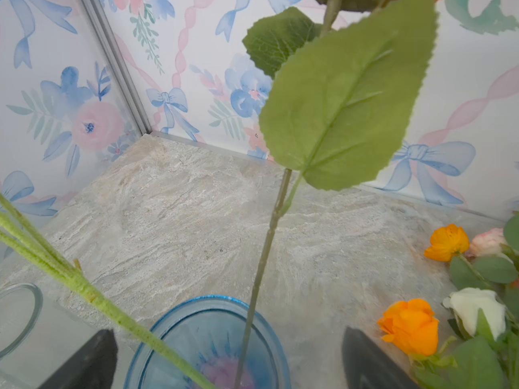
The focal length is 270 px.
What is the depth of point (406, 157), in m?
0.467
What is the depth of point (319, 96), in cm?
12.3
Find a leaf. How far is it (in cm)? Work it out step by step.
Location: (342, 97)
Endpoints: (331, 32), (399, 146)
Size in the image = √((399 - 331)² + (146 - 32)²) = 133 px
Physical size ≈ 5.9 cm
Distance from the camera = focal length × physical size / size in the image = 270 × 5.9 / 133 = 12.0 cm
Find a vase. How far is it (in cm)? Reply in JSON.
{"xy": [203, 326], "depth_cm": 19.6}
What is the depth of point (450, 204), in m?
0.473
